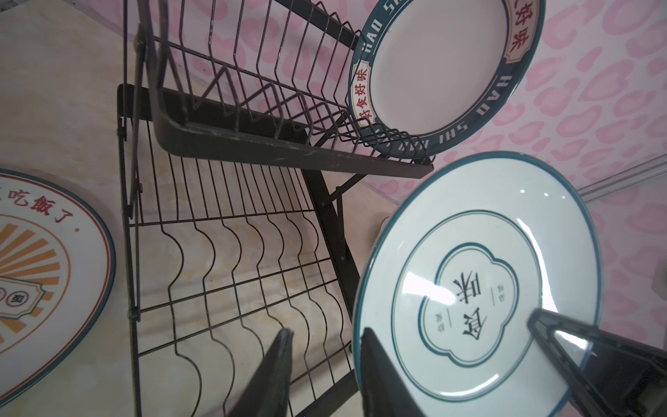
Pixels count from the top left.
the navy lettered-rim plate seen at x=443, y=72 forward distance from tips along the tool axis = 8.3 inches.
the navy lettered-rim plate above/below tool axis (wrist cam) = Up 3.8 inches.
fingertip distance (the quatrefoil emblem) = 5.0 inches.
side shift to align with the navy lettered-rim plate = Right 4.8 inches.
